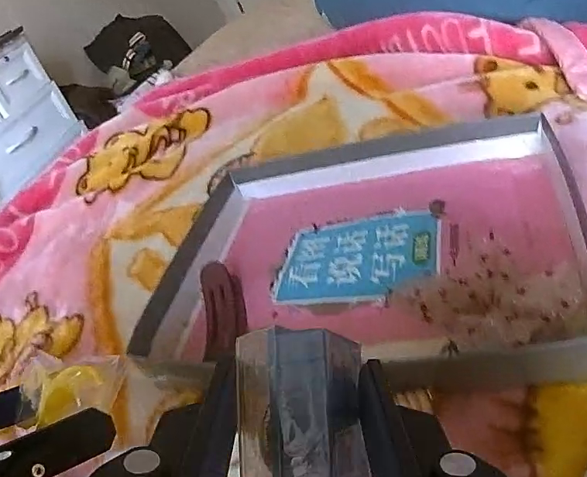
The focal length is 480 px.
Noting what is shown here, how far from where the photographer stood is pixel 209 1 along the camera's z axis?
319.9cm

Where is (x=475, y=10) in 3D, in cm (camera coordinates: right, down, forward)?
(21.9, -27.8, 49.9)

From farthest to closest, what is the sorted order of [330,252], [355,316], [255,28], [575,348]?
[255,28], [330,252], [355,316], [575,348]

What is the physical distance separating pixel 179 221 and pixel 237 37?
0.889 metres

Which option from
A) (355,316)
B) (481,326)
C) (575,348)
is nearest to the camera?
(575,348)

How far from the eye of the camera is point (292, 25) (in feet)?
3.538

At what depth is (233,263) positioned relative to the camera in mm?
412

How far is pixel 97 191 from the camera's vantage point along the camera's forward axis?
2.054ft

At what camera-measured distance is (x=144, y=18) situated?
2.181m

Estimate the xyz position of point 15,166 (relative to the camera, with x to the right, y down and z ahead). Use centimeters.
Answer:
(-93.0, -24.9, 138.6)

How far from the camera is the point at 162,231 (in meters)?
0.502

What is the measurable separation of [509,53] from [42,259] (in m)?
0.625

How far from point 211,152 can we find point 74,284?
0.242 meters

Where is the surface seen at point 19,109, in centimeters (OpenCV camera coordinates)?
(-95.1, -45.5, 141.8)

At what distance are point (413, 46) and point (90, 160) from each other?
19.79 inches

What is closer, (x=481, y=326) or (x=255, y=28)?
(x=481, y=326)

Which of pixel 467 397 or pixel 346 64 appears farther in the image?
pixel 346 64

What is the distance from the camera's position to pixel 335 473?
100mm

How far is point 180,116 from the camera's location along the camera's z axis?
0.696m

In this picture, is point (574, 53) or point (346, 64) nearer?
point (574, 53)

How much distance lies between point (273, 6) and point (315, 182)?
1.172 meters

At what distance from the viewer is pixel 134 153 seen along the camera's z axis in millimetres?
679

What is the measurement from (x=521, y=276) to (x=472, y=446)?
102 millimetres
